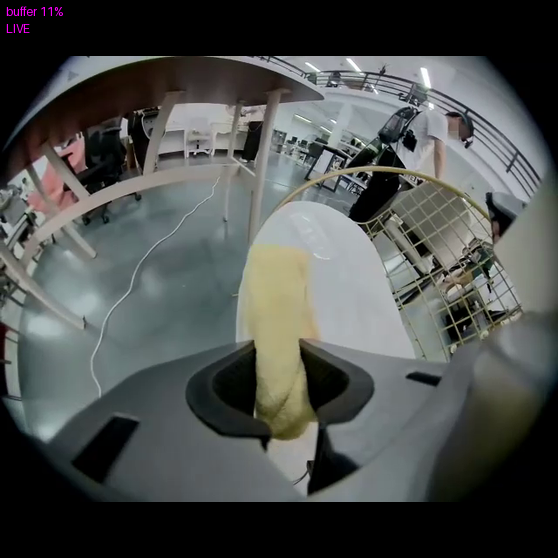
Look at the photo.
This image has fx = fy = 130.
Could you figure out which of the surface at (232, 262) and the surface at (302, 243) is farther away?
the surface at (232, 262)

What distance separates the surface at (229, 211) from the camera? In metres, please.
I'd say 0.962 meters.

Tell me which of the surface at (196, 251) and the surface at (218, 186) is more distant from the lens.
The surface at (218, 186) is the farther one.

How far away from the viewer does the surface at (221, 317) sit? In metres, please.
It's 0.508 meters away.

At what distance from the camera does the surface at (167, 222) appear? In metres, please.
Around 0.720 meters.

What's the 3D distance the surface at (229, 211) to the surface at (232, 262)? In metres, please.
Best guess: 0.539 meters.

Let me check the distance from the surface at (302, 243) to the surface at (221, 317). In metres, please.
Straight line: 0.464 meters.

